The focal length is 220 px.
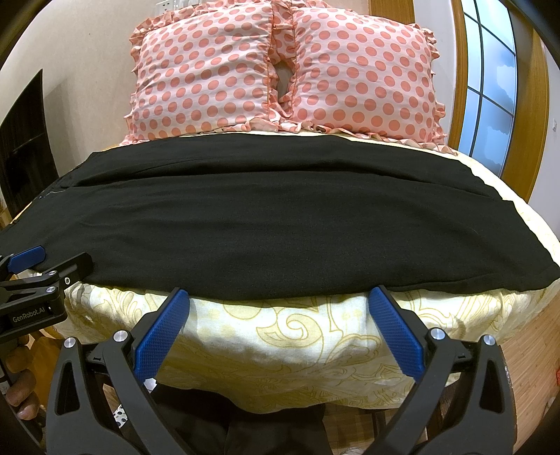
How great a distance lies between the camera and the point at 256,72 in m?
0.426

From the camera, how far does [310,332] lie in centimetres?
10.1

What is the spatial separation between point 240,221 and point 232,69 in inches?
18.60

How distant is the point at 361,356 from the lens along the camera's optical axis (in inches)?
3.89

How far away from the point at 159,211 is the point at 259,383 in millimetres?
155

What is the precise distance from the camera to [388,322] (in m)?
0.086

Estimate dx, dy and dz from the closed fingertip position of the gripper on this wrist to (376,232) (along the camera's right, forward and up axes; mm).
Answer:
(65, 11, 37)

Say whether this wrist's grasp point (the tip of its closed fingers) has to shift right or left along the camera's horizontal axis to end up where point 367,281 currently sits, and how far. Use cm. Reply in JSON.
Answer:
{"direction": "right", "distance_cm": 4.7}

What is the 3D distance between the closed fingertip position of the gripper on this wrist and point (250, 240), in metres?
0.037

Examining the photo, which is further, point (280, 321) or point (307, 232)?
point (307, 232)

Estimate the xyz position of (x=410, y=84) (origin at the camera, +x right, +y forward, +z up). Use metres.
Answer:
(0.318, 0.365, 0.362)

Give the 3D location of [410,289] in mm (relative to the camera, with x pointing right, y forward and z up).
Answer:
(77, 109, -34)

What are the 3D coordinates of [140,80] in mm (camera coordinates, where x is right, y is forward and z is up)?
(-399, 407, 434)

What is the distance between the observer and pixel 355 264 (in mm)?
117

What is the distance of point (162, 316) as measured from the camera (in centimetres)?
8.2

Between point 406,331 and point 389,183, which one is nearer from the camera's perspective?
point 406,331

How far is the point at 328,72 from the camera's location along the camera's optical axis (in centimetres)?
38.9

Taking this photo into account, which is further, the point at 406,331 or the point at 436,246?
the point at 436,246

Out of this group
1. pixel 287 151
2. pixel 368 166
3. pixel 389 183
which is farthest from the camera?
pixel 287 151

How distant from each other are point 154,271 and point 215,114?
0.454 metres

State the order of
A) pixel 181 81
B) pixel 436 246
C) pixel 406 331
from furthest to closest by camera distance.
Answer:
pixel 181 81 → pixel 436 246 → pixel 406 331

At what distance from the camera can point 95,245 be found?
0.425 ft

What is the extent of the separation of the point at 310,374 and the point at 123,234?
0.170 metres

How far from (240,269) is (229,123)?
17.74 inches

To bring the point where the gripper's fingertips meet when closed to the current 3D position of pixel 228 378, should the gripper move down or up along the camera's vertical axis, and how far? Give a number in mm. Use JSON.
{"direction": "down", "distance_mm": 60}

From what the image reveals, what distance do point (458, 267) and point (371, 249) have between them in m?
0.069

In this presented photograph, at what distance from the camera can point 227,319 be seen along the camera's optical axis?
0.349 feet
